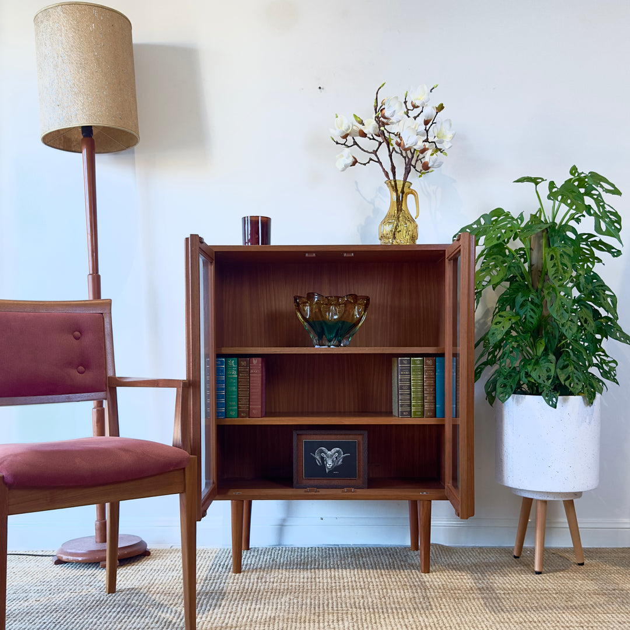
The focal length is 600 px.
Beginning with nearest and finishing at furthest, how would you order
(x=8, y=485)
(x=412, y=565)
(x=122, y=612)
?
(x=8, y=485) → (x=122, y=612) → (x=412, y=565)

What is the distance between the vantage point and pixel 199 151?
2.36 m

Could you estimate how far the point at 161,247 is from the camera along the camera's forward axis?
2.35m

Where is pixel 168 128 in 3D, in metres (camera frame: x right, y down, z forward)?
(-0.58, -0.74, 2.36)

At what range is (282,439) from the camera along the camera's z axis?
89.5 inches

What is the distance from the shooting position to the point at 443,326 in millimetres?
2109

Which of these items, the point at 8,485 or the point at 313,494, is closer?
the point at 8,485

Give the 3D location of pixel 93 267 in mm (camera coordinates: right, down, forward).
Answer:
(-783, -168, 2113)

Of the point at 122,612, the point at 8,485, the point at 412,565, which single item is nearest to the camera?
the point at 8,485

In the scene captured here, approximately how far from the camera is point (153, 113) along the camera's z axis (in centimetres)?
237

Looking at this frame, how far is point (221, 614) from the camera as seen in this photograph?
5.60 ft

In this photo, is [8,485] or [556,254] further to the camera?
[556,254]

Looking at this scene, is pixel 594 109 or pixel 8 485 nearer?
pixel 8 485

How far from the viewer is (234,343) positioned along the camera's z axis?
2270 mm

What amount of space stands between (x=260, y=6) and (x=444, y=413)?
5.61 ft

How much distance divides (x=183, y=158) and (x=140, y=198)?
0.23m

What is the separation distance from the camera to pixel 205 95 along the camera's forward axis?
2.36 metres

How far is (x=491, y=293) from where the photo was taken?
7.73 ft

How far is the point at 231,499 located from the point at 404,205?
117cm

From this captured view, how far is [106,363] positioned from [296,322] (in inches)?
28.2

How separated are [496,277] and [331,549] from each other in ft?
3.87

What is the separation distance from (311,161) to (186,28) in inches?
28.2

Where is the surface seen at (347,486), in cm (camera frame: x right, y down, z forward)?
(11, 58, 203)
